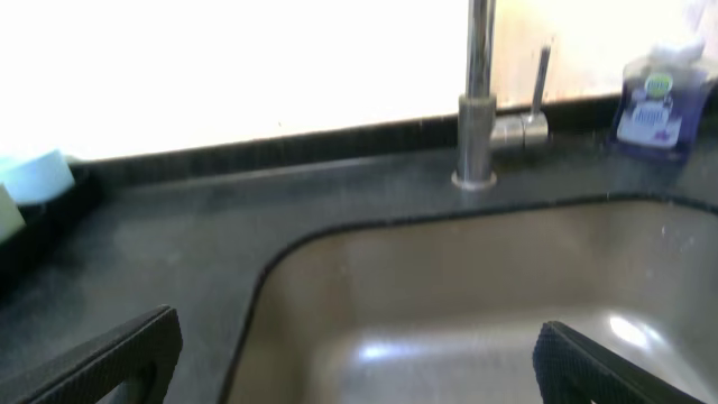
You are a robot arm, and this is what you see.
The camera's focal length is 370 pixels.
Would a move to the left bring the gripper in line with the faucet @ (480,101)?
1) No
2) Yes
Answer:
1
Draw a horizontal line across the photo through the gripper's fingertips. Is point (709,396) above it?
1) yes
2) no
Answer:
2
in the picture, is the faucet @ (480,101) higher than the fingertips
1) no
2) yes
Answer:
2
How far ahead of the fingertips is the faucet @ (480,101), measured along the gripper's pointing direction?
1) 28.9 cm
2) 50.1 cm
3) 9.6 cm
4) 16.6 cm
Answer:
1
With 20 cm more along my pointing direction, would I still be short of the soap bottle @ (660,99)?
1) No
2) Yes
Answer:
2
